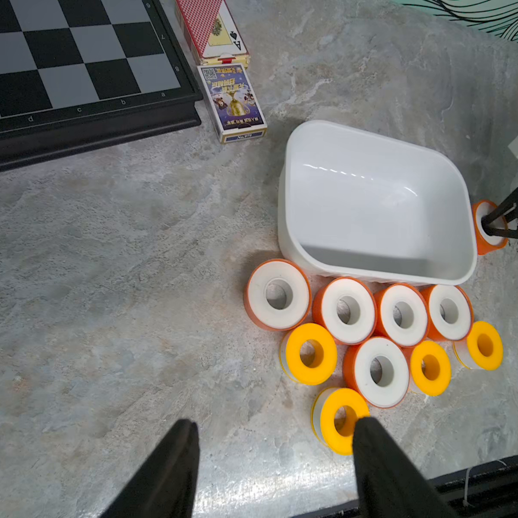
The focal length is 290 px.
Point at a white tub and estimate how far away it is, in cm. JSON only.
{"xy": [375, 209], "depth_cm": 39.7}
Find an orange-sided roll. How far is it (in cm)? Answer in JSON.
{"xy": [447, 301], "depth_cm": 37.6}
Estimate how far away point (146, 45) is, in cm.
31.1
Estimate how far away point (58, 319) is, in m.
0.26
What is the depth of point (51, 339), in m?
0.26
